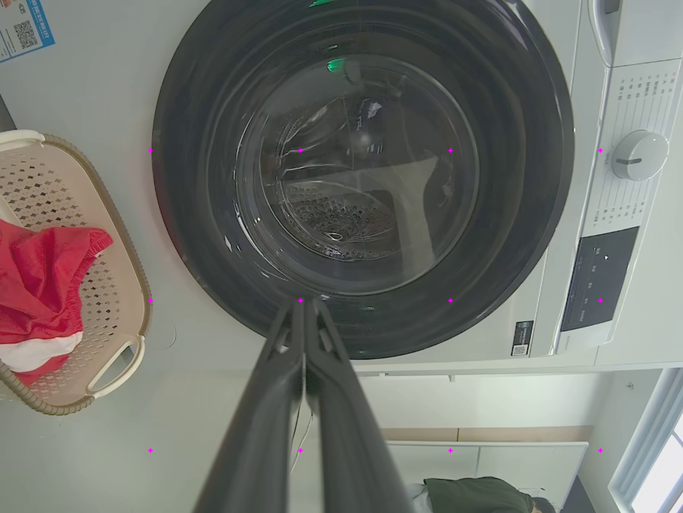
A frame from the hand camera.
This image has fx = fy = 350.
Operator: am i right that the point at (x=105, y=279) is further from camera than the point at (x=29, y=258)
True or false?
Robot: true
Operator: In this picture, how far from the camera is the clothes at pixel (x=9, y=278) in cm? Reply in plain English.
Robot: The clothes at pixel (x=9, y=278) lie at roughly 31.6cm from the camera.
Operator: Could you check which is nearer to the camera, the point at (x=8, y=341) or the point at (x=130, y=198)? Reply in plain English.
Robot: From the camera's viewpoint, the closer of the point at (x=8, y=341) and the point at (x=130, y=198) is the point at (x=8, y=341).
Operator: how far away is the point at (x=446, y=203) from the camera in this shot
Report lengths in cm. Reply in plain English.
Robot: The camera depth at the point at (x=446, y=203) is 43.0cm.
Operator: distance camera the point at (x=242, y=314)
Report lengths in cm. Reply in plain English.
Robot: From the viewpoint of this photo, the point at (x=242, y=314) is 44.4cm away.
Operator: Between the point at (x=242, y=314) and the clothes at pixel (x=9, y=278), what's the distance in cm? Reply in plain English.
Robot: The distance separating the point at (x=242, y=314) and the clothes at pixel (x=9, y=278) is roughly 24.6cm.
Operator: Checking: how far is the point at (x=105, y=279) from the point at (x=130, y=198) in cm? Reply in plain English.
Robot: The real-world distance between the point at (x=105, y=279) and the point at (x=130, y=198) is approximately 11.7cm.
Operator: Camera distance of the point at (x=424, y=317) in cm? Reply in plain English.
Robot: The distance between the lens and the point at (x=424, y=317) is 42.6cm.
